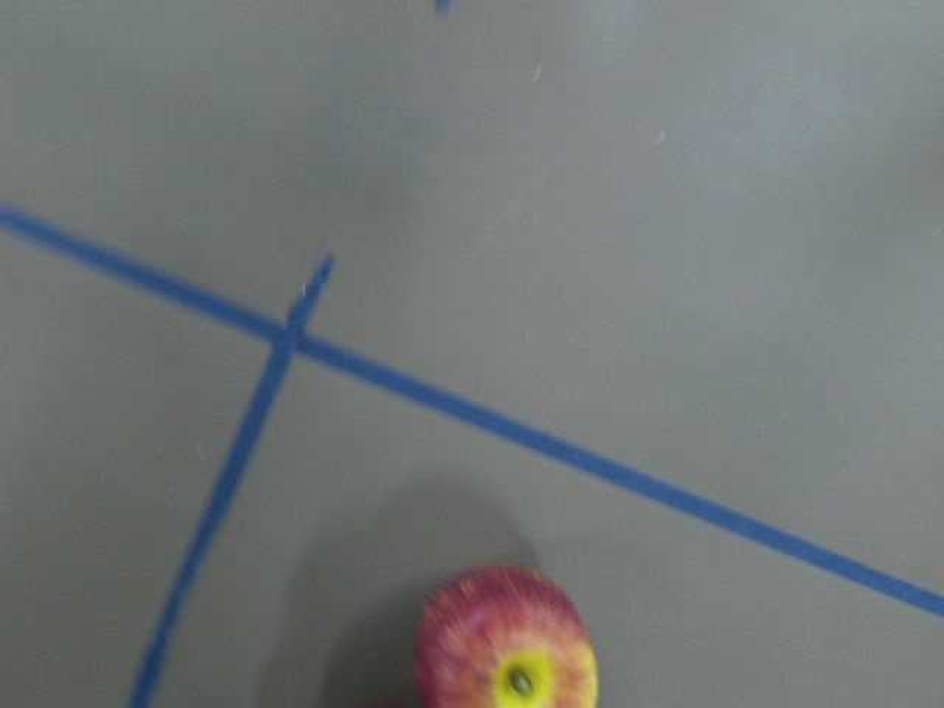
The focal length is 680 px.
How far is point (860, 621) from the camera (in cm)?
32.0
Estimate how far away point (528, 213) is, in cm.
31.2
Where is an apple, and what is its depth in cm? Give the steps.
Location: (503, 642)
Opposite edges: (418, 636), (589, 636)
Size in the image = 589 - 418 = 171 px
Real size ≈ 6.3 cm
Depth = focal length * real size / size in the image = 680 * 6.3 / 171 = 25.1 cm
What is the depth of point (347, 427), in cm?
29.2
